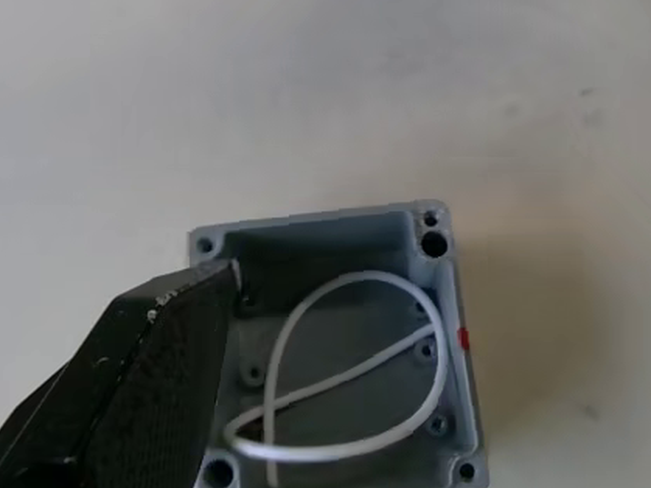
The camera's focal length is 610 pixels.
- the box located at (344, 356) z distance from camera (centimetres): 18
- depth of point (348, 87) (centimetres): 22
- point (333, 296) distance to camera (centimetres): 18
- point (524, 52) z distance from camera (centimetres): 22
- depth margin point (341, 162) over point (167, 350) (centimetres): 14
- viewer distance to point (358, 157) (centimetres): 21
